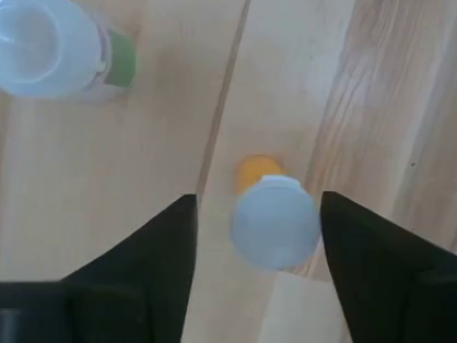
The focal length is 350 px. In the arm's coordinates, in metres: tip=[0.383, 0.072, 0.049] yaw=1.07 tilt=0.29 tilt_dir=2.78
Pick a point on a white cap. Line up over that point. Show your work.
White cap: pixel (276, 227)
Where the gripper would land: (257, 209)
Gap right in the picture ≈ 0.005 m
Gap up in the picture ≈ -0.002 m
Picture right, in the arm's axes = (cos(yaw), sin(yaw)) = (cos(1.07), sin(1.07)) = (0.480, 0.877)
Picture up, in the arm's axes = (-sin(yaw), cos(yaw)) = (-0.877, 0.480)
Move = gap right × picture right + gap up × picture up = 0.005 × (0.480, 0.877) + (-0.002) × (-0.877, 0.480) = (0.004, 0.003) m
New position = tip + move = (0.383, 0.072) + (0.004, 0.003) = (0.387, 0.075) m
Distance to move = √(0.004² + 0.003²) = 0.005 m
Lined up to begin with (within 0.02 m)? 0.005 < 0.02, so yes
